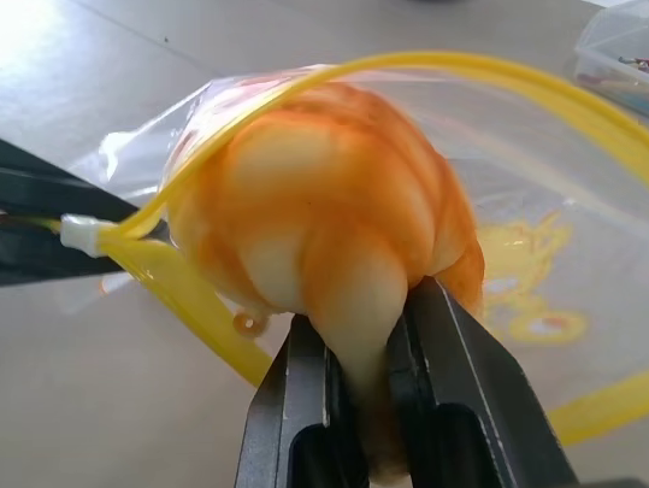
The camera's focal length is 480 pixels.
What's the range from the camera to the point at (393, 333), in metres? 0.067 metres
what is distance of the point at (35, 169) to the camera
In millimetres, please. 107 millimetres
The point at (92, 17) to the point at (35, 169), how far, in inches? 12.7 inches
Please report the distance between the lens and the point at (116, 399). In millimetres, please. 146 millimetres
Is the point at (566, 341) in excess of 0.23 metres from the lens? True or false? false
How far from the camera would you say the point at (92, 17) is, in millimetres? 365 millimetres
